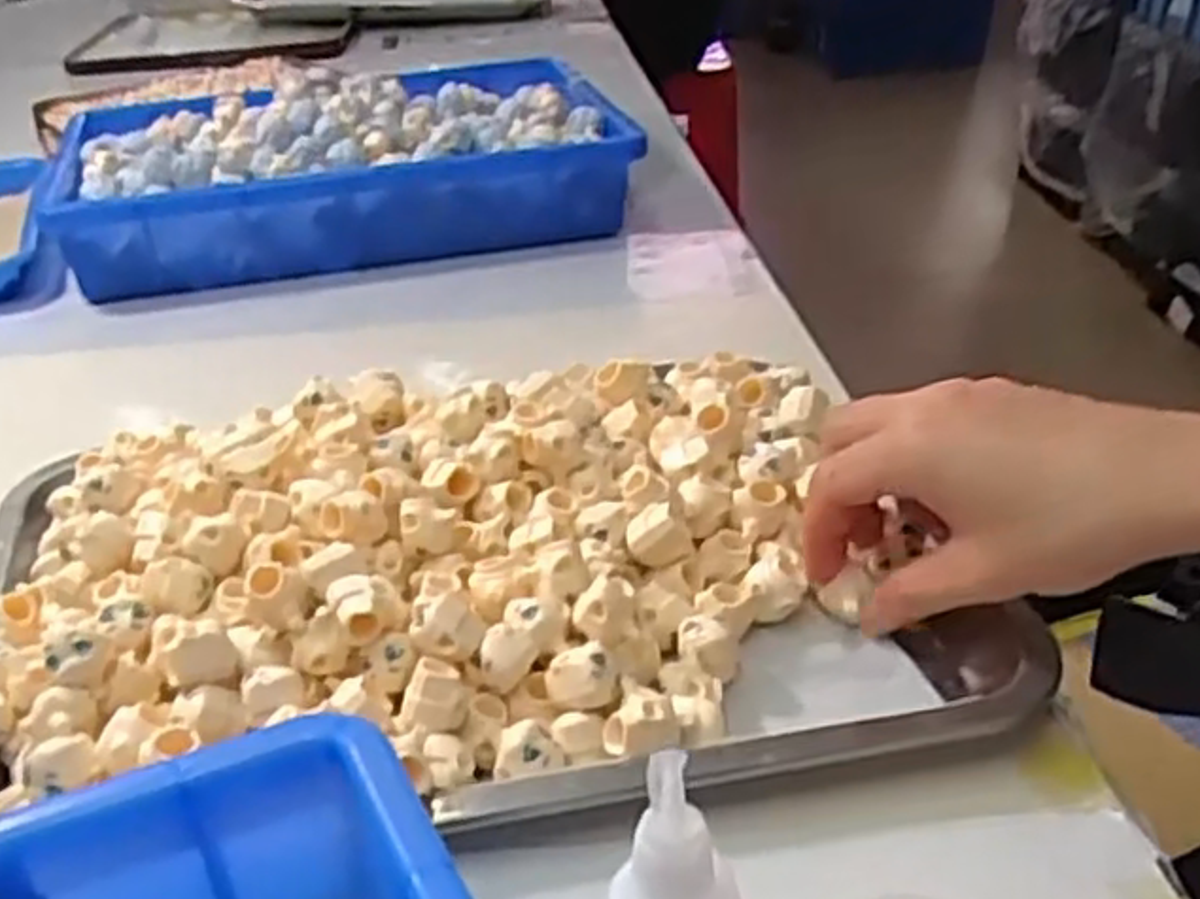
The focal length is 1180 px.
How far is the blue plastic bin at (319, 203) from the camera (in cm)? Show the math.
Opposite edges: (45, 214), (646, 139)
True size ~ 40.2 cm
Size in the image = sqrt((646 - 45)**2 + (214 - 139)**2) = 606 px
Depth = focal length * true size / size in the image = 1180 * 40.2 / 606 = 78.3 cm
